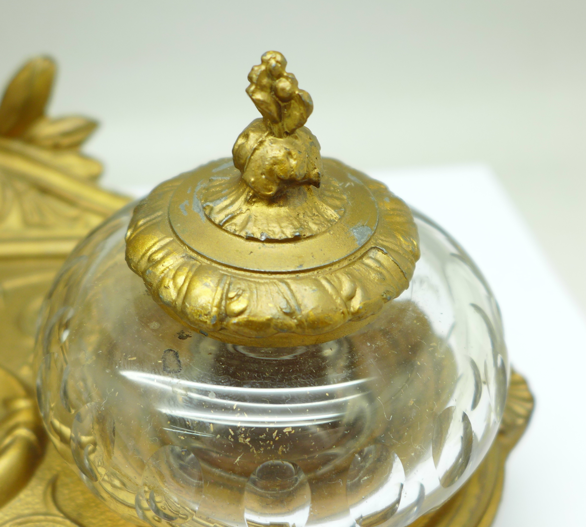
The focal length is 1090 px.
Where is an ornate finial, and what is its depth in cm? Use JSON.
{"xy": [277, 132], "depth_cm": 17.0}
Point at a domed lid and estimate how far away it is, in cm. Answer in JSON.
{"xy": [274, 234], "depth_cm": 16.9}
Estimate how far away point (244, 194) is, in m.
0.172
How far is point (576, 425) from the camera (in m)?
0.235
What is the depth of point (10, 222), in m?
0.254
